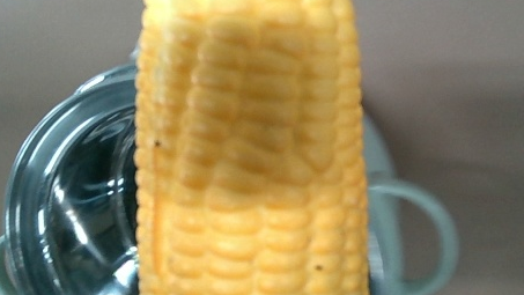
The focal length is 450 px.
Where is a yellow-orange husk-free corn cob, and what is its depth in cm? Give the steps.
Location: (249, 156)
Opposite edges: (138, 167), (363, 161)
Span in pixels = sqrt((363 - 138)^2 + (167 - 161)^2) = 225 px
Real span: about 4.7 cm
Distance from the camera = focal length * real span / span in pixels = 450 * 4.7 / 225 = 9.4 cm
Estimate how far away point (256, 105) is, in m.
0.09
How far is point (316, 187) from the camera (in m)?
0.09
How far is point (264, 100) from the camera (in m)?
0.09
